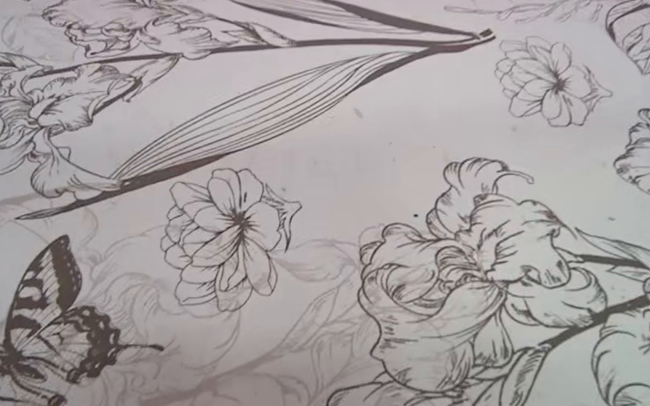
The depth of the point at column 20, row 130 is 25 centimeters.
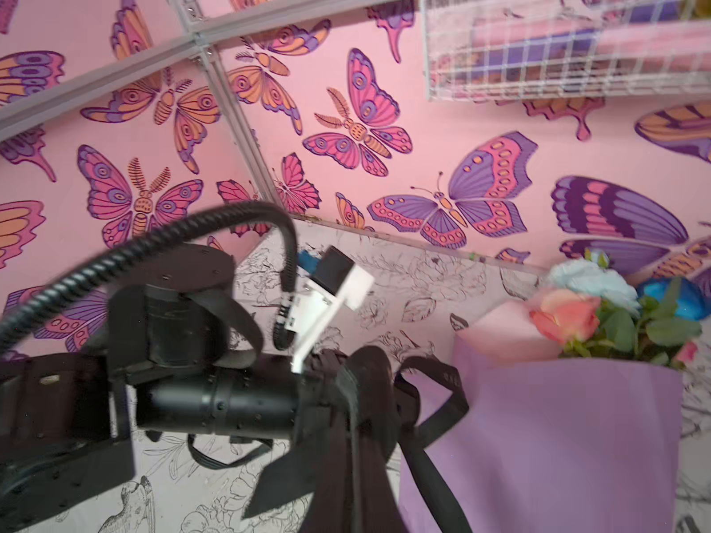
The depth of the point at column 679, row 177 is 36 centimeters.
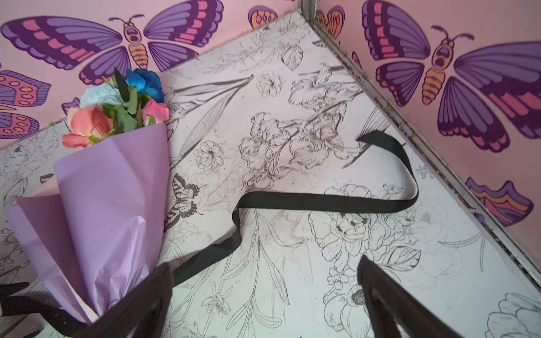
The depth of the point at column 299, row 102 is 35 centimeters.
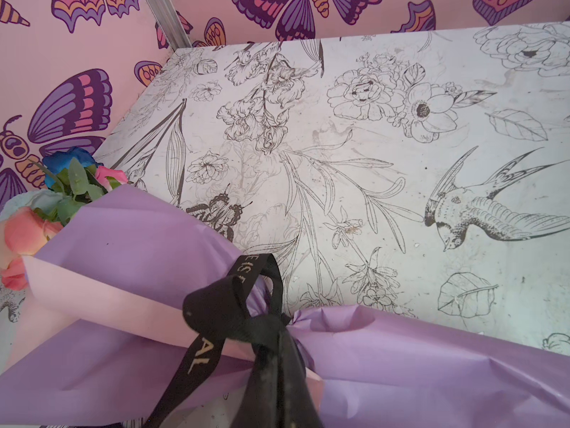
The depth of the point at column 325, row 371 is 16 centimeters.
